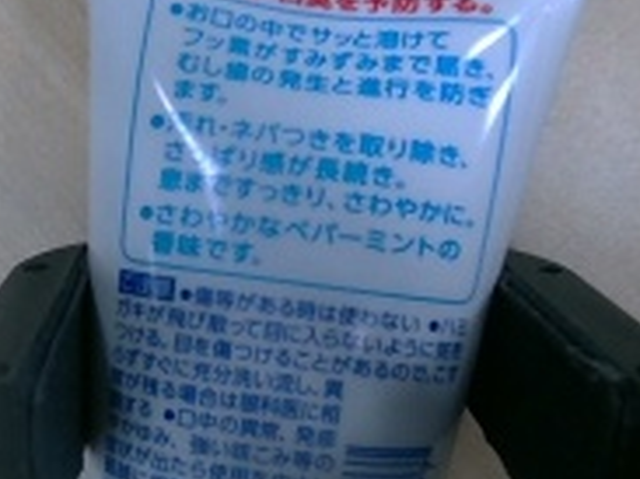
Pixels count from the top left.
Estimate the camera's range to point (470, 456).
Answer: 11.4 cm from the camera.
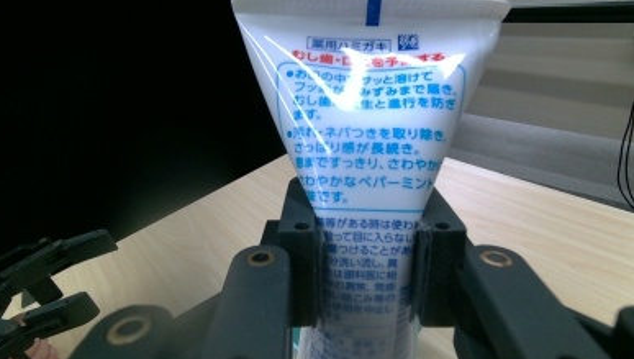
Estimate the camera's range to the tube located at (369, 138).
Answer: 7.9 cm from the camera.
